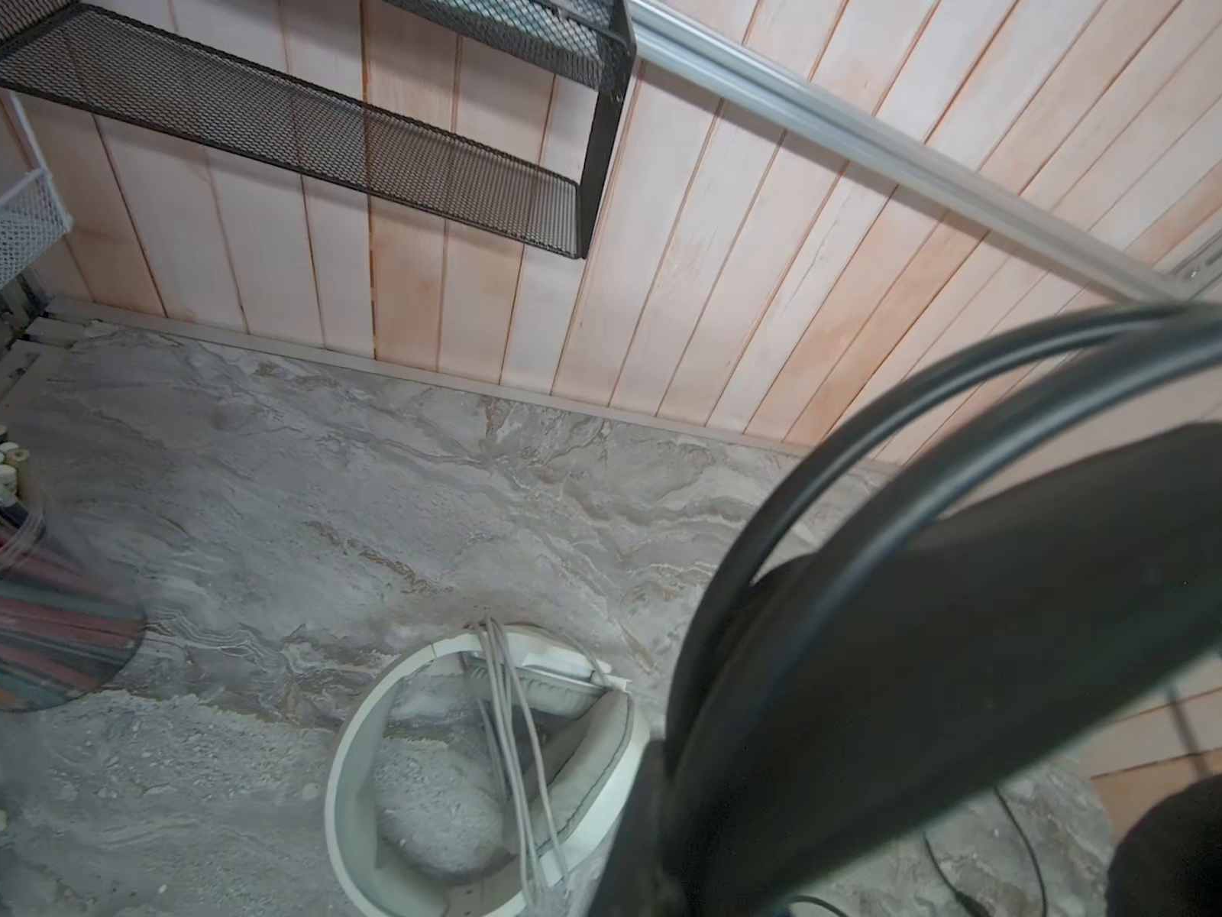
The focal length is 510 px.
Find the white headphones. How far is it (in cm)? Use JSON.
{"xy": [539, 673], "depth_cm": 36.9}
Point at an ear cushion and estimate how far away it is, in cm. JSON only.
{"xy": [585, 746], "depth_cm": 34.2}
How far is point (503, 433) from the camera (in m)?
0.583
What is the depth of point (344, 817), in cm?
31.0
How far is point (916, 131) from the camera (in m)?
0.501
